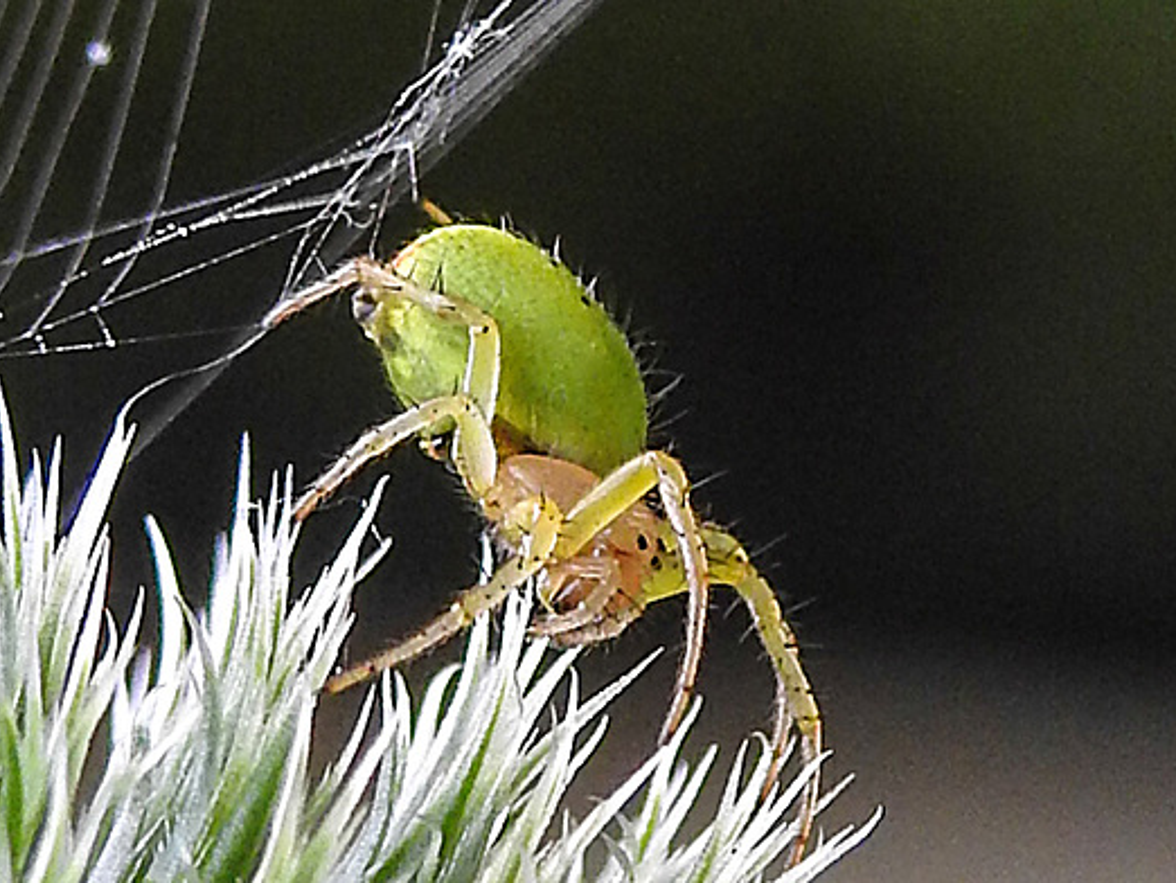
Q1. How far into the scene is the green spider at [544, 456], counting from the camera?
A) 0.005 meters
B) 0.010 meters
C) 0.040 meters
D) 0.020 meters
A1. C

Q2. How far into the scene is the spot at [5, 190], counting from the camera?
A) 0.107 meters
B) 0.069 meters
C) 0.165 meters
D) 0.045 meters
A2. D

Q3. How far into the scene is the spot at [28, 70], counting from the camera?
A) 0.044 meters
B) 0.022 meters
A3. A

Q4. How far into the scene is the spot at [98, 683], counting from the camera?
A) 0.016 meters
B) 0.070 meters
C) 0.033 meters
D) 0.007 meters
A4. C

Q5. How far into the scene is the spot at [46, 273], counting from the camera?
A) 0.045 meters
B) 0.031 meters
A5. A

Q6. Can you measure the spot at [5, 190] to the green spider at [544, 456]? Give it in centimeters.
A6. 1.2 centimeters

